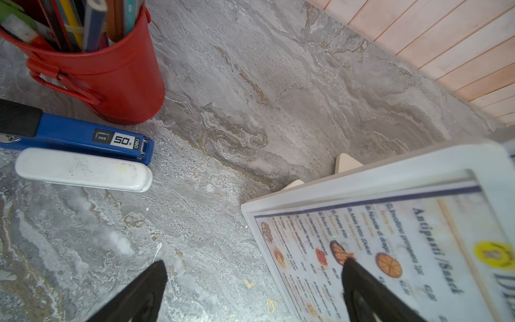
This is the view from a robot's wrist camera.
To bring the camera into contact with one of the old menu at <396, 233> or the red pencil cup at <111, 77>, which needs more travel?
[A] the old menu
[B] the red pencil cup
[B]

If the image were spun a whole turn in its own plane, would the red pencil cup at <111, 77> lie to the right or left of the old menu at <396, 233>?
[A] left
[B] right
[A]

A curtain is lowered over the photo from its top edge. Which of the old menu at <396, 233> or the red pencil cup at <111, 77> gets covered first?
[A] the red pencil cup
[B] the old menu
[A]

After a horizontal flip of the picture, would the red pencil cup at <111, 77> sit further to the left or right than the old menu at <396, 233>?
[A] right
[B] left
[A]

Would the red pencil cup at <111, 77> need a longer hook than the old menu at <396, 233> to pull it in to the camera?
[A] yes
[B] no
[A]

